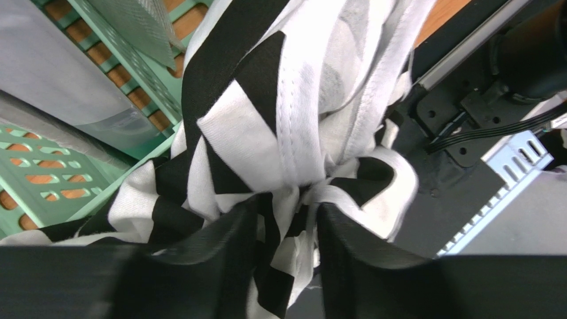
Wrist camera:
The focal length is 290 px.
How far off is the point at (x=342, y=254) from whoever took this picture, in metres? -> Approximately 0.082 metres.
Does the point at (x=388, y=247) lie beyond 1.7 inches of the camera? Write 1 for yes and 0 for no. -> 1
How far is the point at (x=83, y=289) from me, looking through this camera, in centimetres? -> Approximately 3.1 centimetres.
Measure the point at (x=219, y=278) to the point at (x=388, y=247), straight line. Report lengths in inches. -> Approximately 1.9 inches.
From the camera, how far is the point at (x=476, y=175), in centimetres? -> Approximately 24.8 centimetres.
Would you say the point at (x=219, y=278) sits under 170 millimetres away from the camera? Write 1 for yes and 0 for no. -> 1
